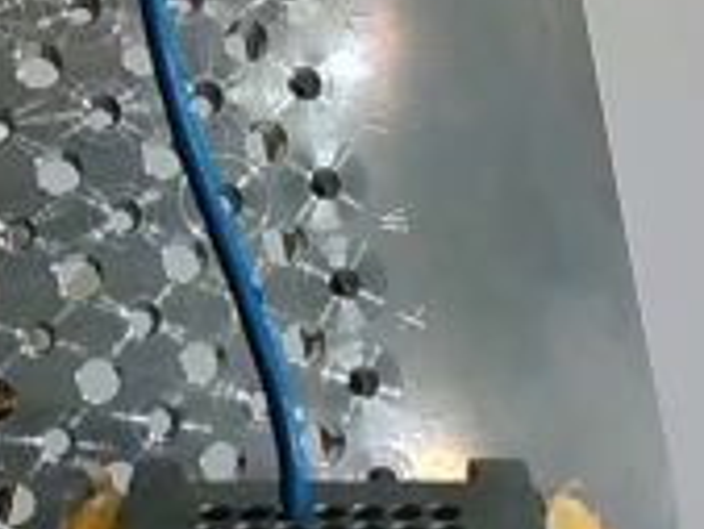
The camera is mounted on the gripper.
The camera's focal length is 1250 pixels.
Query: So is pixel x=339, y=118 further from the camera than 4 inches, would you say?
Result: yes
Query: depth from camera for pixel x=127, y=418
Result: approx. 9.2 inches
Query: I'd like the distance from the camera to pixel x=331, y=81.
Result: approx. 9.9 inches
